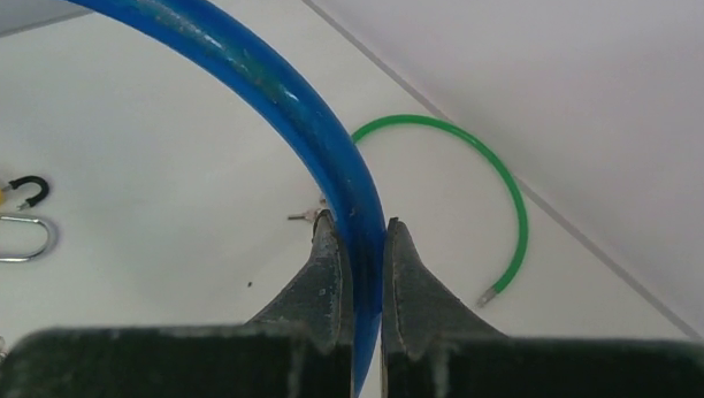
the point at [560, 191] depth value = 72 cm
range to the point at [686, 102] = 55 cm
line length the point at [391, 304] to the point at [438, 127] = 70 cm
